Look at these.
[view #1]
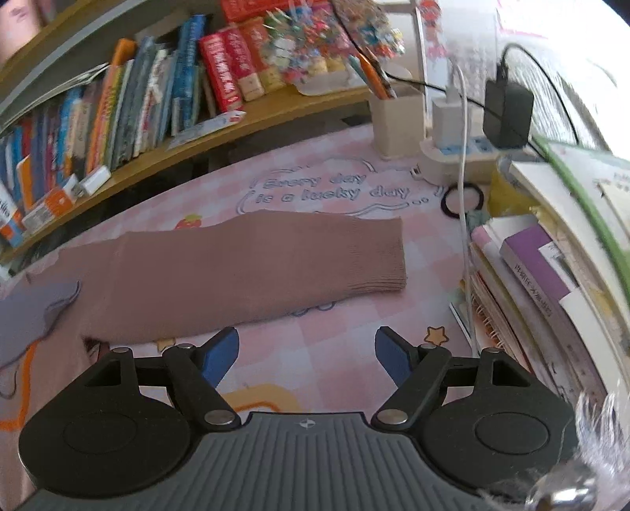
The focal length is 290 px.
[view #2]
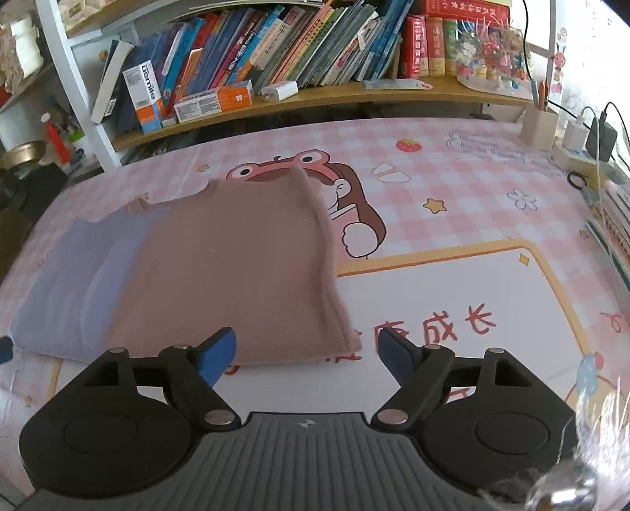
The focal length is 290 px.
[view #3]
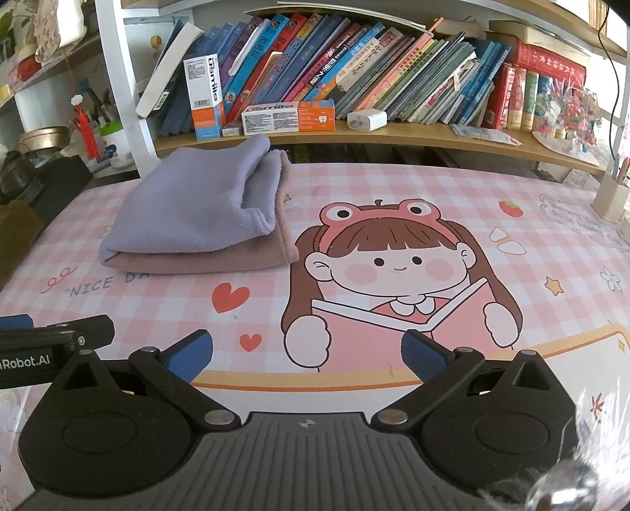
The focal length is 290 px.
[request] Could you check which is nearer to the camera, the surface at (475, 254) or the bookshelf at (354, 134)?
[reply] surface at (475, 254)
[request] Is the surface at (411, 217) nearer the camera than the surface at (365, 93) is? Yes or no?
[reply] Yes.
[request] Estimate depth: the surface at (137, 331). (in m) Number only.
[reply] 0.224
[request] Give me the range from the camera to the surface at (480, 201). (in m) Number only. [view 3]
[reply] 0.333
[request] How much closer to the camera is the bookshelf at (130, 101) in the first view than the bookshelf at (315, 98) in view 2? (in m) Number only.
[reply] 0.102
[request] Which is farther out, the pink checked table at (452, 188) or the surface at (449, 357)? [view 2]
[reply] pink checked table at (452, 188)
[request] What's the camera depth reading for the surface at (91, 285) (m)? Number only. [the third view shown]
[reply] 0.269
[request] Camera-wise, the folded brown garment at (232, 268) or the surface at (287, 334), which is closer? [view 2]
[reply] surface at (287, 334)
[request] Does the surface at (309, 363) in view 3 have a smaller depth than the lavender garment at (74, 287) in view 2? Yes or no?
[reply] Yes.
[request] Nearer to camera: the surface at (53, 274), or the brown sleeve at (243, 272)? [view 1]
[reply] brown sleeve at (243, 272)
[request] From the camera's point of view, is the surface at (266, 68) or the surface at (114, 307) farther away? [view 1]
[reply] surface at (266, 68)
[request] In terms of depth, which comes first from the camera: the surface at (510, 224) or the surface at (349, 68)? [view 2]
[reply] surface at (510, 224)
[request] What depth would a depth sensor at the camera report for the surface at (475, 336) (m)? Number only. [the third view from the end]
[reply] 0.147
